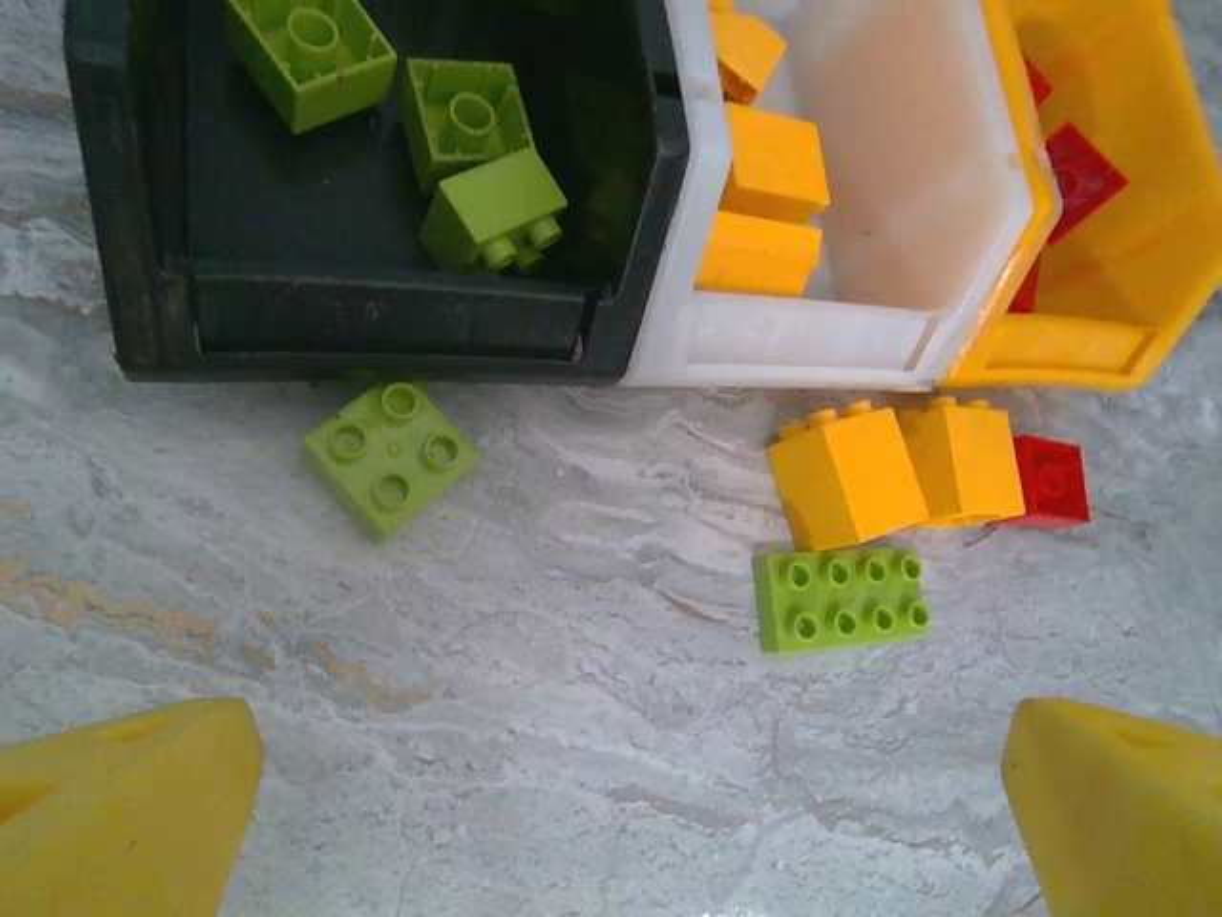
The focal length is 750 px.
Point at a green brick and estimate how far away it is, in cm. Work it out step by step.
Pixel: (829, 600)
Edges: (838, 551), (847, 646)
Span in pixels = √((847 - 838)² + (646 - 551)²) = 95 px
True span ≈ 3.1 cm
Distance = focal length × true span / span in pixels = 750 × 3.1 / 95 = 24.5 cm
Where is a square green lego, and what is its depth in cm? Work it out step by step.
Pixel: (388, 453)
Edges: (336, 497), (436, 411)
Span in pixels = √((436 - 336)² + (497 - 411)²) = 132 px
True span ≈ 3.3 cm
Distance = focal length × true span / span in pixels = 750 × 3.3 / 132 = 18.8 cm
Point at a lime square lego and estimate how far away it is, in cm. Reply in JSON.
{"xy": [489, 220], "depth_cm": 19.9}
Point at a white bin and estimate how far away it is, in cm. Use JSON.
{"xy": [898, 81], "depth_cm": 26.1}
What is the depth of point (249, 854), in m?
0.172
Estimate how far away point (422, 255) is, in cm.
22.2
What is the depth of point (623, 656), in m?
0.222
